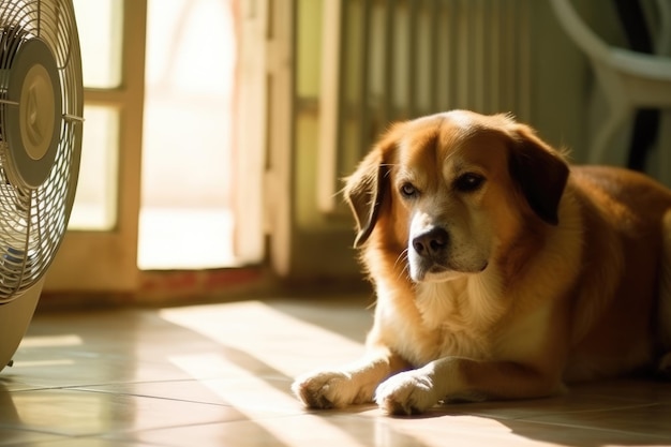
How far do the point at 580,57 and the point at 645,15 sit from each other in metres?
0.35

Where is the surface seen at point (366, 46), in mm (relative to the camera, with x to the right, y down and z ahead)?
(122, -705, 4508)

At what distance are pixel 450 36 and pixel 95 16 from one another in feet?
5.22

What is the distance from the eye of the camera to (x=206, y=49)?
7.42 metres

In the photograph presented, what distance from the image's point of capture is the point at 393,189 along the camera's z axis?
240 cm

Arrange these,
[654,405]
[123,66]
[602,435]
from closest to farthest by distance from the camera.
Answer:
[602,435]
[654,405]
[123,66]

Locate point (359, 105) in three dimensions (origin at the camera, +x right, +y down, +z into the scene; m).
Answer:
(0.10, -0.47, 4.50)

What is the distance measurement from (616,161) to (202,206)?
3.51 m

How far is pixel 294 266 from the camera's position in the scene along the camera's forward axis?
4461 millimetres

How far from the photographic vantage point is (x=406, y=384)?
6.51 feet

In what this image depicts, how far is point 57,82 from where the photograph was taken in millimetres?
2152

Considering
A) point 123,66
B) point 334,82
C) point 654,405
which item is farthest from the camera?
point 334,82

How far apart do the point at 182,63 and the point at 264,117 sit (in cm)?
332

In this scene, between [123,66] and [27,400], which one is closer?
[27,400]

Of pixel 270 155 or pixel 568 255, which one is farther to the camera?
pixel 270 155

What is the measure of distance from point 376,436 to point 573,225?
0.84m

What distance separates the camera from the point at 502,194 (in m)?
2.29

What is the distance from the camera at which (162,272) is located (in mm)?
4023

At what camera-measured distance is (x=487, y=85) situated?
484cm

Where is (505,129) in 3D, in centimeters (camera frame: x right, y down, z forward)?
(35, -20, 235)

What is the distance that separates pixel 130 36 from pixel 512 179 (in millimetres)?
1845

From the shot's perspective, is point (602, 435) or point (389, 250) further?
point (389, 250)

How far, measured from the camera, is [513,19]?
16.2 ft
